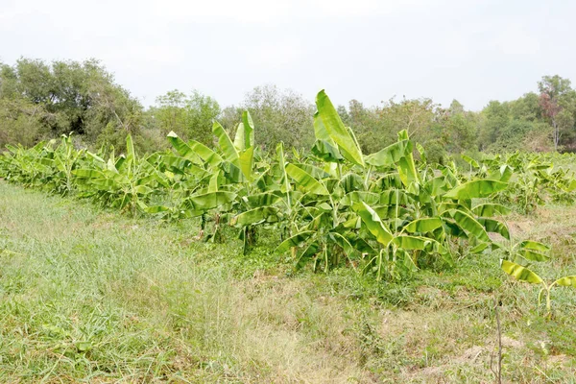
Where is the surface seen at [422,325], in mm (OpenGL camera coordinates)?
(1047, -1039, -3186)

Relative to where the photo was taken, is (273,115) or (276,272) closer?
(276,272)

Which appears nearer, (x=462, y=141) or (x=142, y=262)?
(x=142, y=262)

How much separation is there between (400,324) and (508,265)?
0.93 meters

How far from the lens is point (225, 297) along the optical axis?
10.8ft

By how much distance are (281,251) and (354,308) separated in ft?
3.91

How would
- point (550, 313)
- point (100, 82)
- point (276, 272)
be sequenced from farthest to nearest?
point (100, 82) > point (276, 272) > point (550, 313)

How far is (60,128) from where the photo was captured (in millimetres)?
28609

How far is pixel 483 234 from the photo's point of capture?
12.6ft

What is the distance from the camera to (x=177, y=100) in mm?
32688

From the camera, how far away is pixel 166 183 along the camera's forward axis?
7.66m

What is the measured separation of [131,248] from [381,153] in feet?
9.28

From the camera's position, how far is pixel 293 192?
491cm

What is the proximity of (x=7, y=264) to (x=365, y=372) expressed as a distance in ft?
10.5

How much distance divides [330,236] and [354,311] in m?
1.01

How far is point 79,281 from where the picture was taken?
10.8 ft

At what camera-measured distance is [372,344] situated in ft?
9.53

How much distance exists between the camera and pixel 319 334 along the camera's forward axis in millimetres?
3127

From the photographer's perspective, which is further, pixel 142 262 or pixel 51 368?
pixel 142 262

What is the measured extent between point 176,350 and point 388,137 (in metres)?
25.2

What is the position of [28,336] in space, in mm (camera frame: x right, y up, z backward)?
(-1417, -788, -2240)

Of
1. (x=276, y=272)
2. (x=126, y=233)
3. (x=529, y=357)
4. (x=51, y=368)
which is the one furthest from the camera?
(x=126, y=233)

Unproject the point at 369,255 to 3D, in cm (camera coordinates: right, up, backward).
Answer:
(87, -69, -443)
